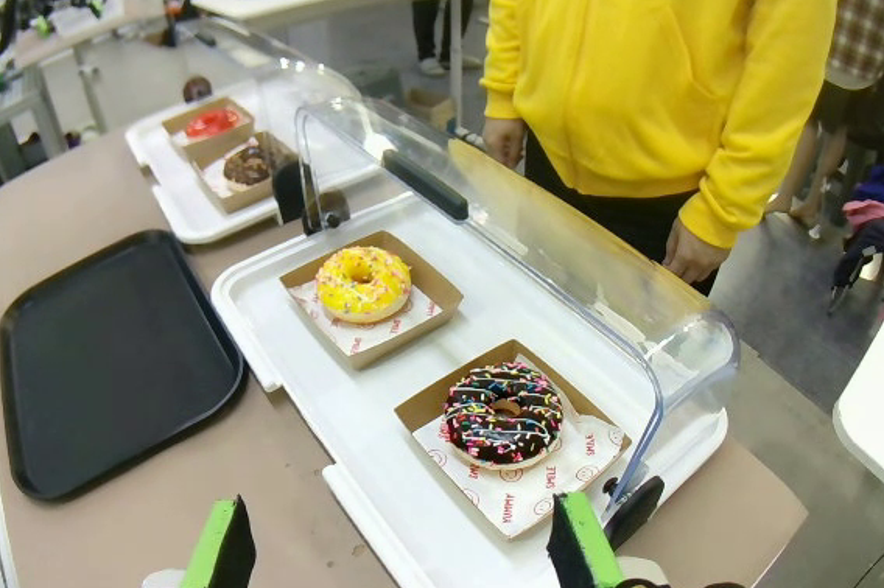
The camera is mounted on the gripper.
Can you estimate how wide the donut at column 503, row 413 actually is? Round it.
9 centimetres
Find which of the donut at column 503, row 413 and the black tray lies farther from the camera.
The black tray
